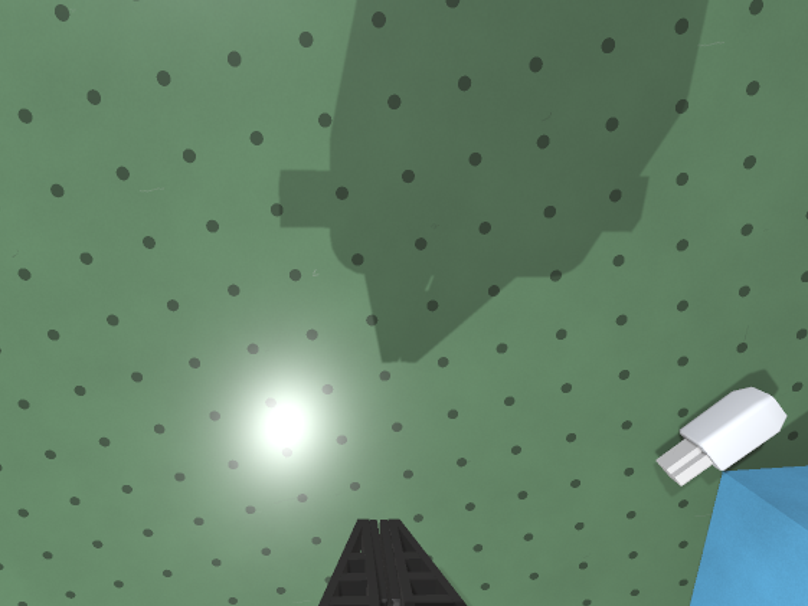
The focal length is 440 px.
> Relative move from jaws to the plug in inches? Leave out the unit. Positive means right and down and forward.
(5, 0, 2)
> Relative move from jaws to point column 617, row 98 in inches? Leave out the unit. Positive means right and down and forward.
(3, -5, 2)
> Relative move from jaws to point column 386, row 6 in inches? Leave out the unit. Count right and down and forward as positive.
(0, -6, 2)
